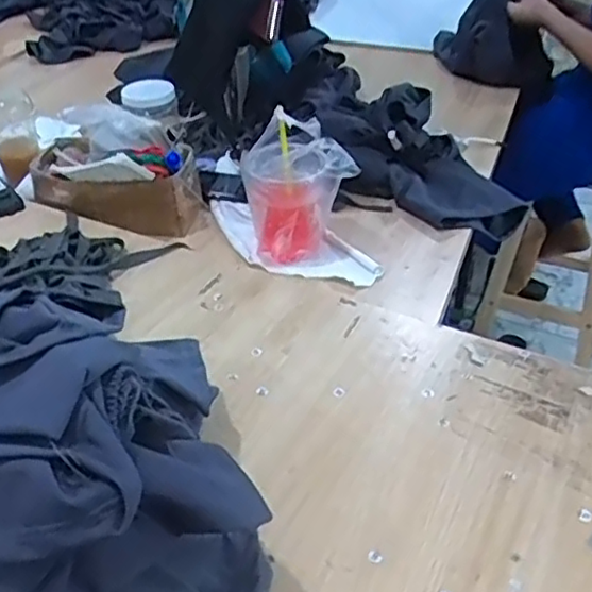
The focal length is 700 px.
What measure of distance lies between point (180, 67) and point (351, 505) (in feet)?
2.320

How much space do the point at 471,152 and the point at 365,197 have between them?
0.244m

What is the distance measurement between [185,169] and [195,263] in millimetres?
182

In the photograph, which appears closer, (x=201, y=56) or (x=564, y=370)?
(x=564, y=370)

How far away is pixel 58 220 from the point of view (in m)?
0.969

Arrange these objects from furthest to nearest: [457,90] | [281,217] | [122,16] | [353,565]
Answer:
1. [122,16]
2. [457,90]
3. [281,217]
4. [353,565]

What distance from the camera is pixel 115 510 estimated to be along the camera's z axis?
0.429 meters

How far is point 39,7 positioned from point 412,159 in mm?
1217

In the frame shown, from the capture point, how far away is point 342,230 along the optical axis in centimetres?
102.6

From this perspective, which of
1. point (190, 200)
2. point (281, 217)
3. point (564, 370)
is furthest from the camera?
point (190, 200)

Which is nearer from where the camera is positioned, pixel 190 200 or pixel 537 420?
pixel 537 420

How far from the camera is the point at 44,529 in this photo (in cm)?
42.0

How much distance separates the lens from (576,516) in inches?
23.60

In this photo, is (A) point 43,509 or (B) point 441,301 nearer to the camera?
(A) point 43,509

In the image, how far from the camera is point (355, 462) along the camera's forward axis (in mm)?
650

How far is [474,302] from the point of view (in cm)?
195.0

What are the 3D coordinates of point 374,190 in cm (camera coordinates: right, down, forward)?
(12.2, -16.4, 109.3)

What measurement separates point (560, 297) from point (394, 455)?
1.555 metres

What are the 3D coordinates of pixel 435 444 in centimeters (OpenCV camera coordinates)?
(13.0, 13.9, 66.4)

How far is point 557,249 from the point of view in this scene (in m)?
1.794

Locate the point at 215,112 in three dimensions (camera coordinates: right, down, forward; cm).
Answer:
(-12.1, -27.6, 104.2)

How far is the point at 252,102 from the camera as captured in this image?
122.6 cm

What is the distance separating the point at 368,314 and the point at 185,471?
374 mm
